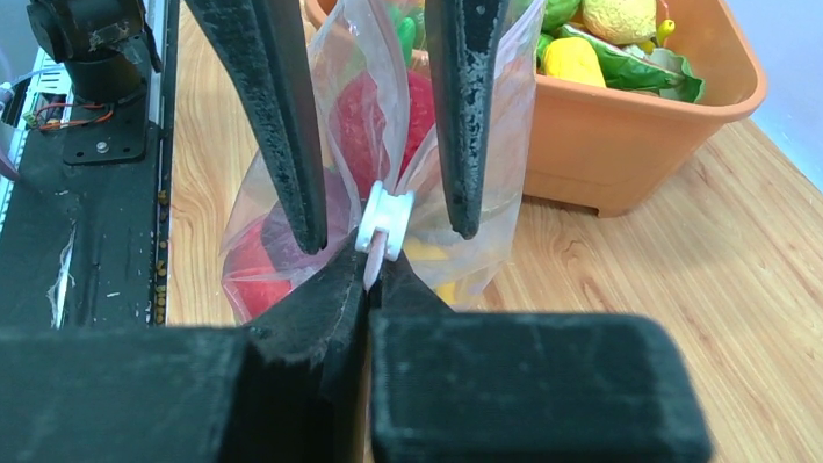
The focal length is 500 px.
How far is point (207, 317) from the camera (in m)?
0.389
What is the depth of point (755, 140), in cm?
61.6
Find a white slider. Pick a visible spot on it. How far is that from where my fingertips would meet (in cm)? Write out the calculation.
Where the fingertips would meet: at (374, 242), depth ≈ 14.9 cm
White slider: at (385, 217), depth ≈ 12.1 cm
Forward = object depth - fingertip depth = 12.1 - 14.9 = -2.8 cm
Right of the fingertips ≈ 0.4 cm
Down from the fingertips ≈ -0.9 cm
Straight-line distance = sqrt(forward^2 + right^2 + down^2) = sqrt((-2.8)^2 + 0.4^2 + (-0.9)^2) = 3.0 cm
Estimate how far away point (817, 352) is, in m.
0.437
